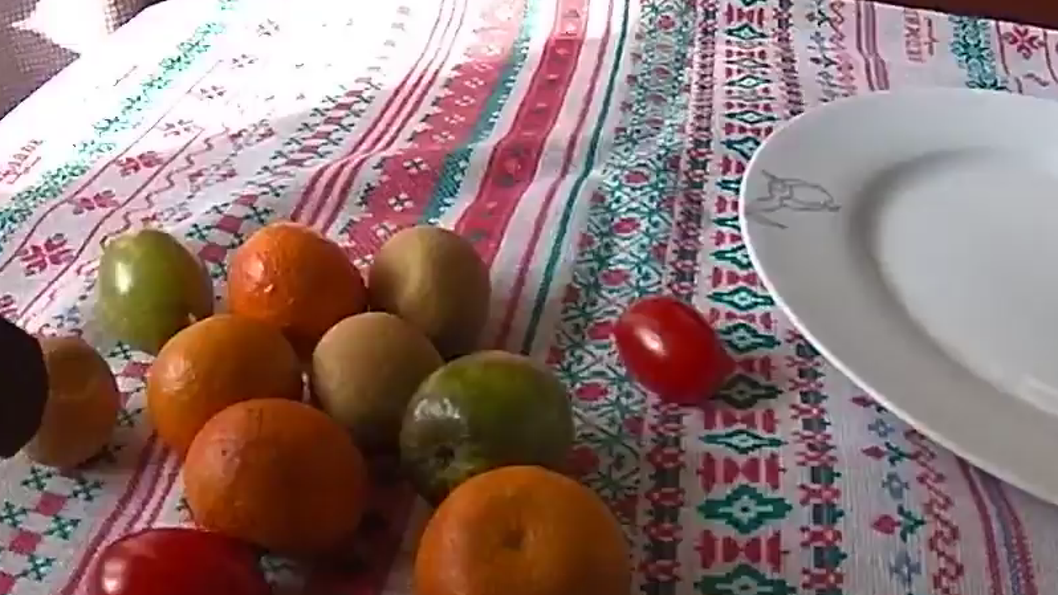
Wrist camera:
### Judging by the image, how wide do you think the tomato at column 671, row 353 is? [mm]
26 mm.

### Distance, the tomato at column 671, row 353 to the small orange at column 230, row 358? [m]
0.088 m.

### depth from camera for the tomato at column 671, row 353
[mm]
203 mm.

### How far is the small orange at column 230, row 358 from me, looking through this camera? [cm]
17.7 cm.

